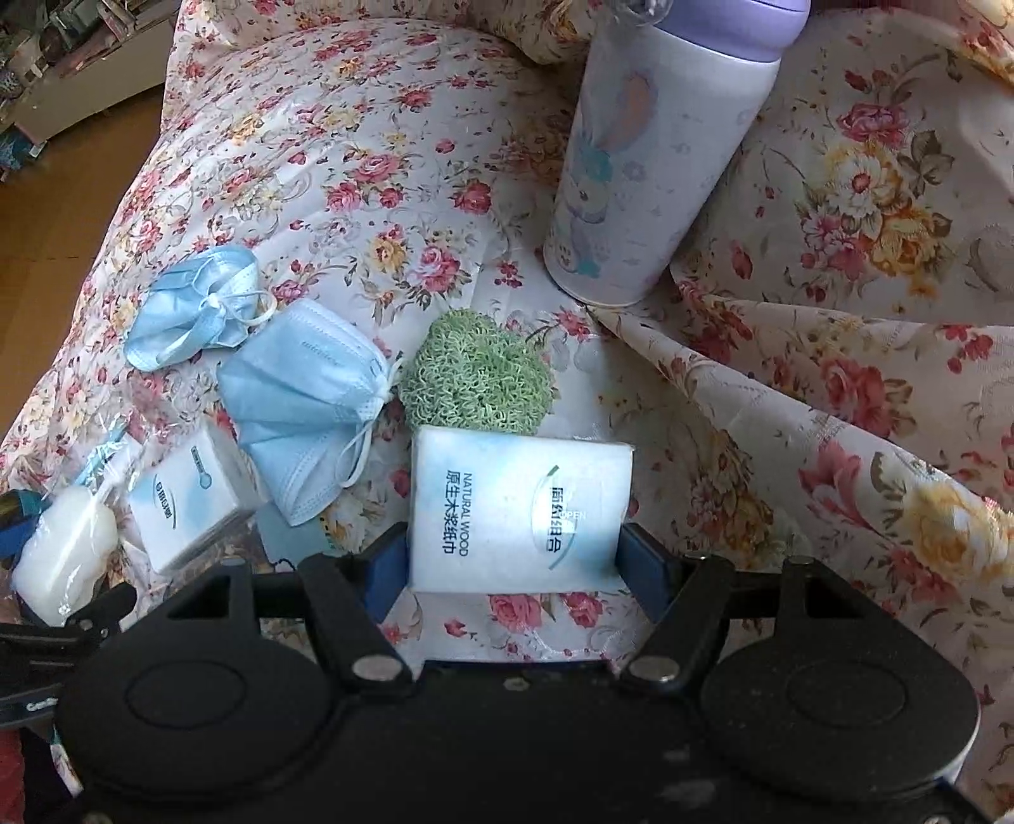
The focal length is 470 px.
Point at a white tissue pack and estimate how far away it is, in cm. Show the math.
Location: (520, 500)
Edges: (411, 508), (621, 523)
Span in pixels = sqrt((621 - 411)^2 + (523 - 508)^2) = 211 px
True span ≈ 6.1 cm
Depth = focal length * true span / span in pixels = 470 * 6.1 / 211 = 13.6 cm
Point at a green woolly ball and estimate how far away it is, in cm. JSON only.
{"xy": [476, 374], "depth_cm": 17.6}
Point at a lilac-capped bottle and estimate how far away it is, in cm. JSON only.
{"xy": [659, 151], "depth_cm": 13.7}
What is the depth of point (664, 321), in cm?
23.2
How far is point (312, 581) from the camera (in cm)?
7.8
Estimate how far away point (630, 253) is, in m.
0.194
